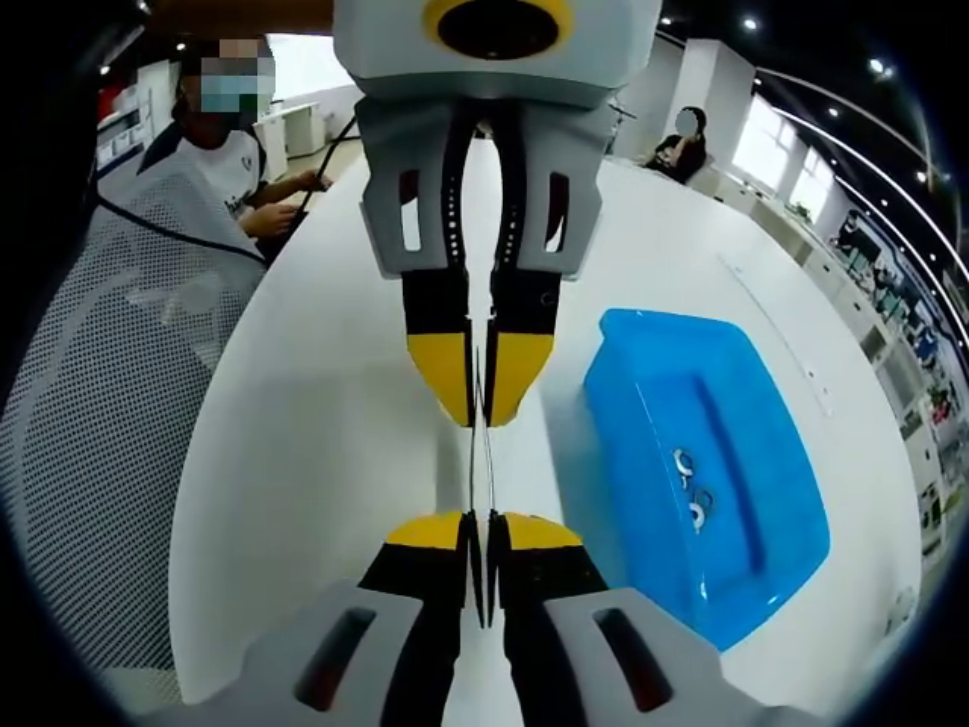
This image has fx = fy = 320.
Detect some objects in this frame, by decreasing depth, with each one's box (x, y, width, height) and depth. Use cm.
white cabinet: [282, 105, 45, 53], 260.7 cm
white cabinet: [254, 117, 34, 63], 197.8 cm
small metal ring: [674, 448, 21, 29], 16.0 cm
small metal ring: [693, 488, 22, 22], 14.5 cm
blue plastic bin: [584, 310, 246, 341], 13.9 cm

